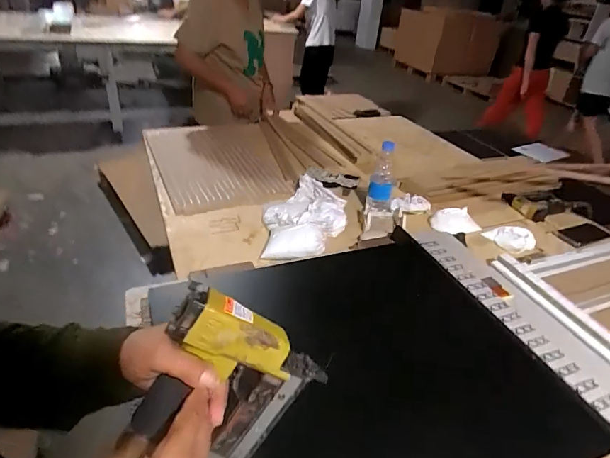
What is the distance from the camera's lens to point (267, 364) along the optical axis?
0.349 metres

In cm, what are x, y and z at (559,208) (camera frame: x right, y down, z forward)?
(79.8, -6.4, 126.0)

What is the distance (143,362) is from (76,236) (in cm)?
228.1

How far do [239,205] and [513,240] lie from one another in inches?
29.53

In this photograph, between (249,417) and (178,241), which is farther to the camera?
(178,241)

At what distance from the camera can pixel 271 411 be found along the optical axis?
37.2cm

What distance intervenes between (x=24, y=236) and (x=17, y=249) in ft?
0.311

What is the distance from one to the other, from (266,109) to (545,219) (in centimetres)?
122.3

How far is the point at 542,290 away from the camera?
0.874 metres

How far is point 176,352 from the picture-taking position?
335 millimetres

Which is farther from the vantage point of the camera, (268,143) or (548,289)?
(268,143)

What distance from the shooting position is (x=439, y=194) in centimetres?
123.9

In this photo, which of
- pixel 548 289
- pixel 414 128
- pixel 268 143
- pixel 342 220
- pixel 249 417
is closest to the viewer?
pixel 249 417

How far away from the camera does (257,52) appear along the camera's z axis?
73.58 inches

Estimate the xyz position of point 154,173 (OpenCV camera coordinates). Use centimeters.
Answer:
(-47.5, -17.6, 125.8)

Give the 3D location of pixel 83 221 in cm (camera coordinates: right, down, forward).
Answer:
(-131.9, -4.6, 237.1)

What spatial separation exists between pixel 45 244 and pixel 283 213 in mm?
1813

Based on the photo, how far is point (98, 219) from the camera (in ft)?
7.887

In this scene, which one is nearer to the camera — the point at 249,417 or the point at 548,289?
the point at 249,417

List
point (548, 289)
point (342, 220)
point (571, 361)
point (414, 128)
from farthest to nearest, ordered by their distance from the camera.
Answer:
1. point (414, 128)
2. point (342, 220)
3. point (548, 289)
4. point (571, 361)

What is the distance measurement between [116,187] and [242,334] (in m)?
2.598

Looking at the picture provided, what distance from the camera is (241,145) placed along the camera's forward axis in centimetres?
152.7

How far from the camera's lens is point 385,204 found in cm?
114.3
